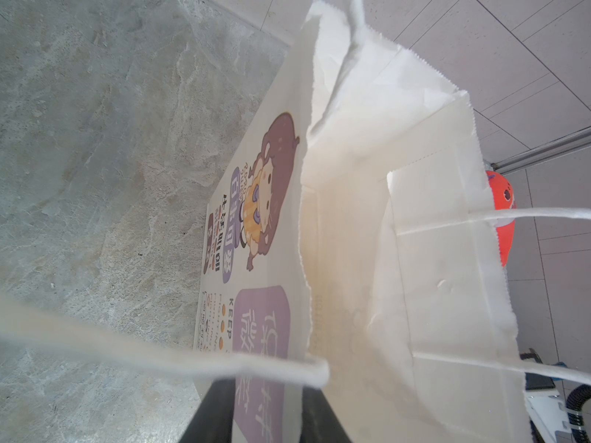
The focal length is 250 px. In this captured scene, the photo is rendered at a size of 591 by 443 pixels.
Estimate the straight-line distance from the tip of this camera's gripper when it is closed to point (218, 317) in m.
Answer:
0.11

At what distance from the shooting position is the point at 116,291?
0.854ft

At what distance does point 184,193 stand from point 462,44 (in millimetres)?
592

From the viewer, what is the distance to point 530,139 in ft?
2.40

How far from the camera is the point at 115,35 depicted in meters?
0.33

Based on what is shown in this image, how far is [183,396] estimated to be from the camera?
0.893ft

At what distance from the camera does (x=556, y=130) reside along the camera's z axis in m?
0.70

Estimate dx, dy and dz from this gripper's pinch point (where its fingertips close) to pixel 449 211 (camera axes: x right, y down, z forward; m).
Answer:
(0.118, -0.061, 0.098)

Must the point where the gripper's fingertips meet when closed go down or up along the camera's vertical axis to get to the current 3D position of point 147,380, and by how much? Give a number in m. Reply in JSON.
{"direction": "down", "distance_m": 0.115}

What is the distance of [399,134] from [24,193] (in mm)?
375

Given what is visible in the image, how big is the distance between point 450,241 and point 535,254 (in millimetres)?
814

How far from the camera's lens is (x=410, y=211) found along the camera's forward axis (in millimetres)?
211

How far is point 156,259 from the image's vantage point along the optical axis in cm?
29.0

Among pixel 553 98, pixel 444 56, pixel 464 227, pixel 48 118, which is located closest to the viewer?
pixel 464 227

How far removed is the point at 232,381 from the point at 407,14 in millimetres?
627

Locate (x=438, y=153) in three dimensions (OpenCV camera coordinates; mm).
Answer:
(100, -44, 191)

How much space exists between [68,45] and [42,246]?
0.794 ft

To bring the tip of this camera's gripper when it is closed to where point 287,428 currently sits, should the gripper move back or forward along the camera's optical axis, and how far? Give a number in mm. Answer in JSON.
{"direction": "back", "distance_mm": 17}

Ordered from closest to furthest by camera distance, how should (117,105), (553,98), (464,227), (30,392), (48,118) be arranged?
(464,227)
(30,392)
(48,118)
(117,105)
(553,98)

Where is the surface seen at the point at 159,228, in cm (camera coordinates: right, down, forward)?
(-17.5, 0.9, 30.0)

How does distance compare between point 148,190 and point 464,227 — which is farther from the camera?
point 148,190

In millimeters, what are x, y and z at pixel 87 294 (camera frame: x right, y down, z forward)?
(-231, 75, 246)

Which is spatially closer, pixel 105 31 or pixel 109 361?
pixel 109 361

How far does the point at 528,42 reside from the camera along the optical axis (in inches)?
20.88

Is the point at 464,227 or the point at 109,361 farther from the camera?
the point at 109,361

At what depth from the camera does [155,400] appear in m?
0.26

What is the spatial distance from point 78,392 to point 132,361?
0.05 m
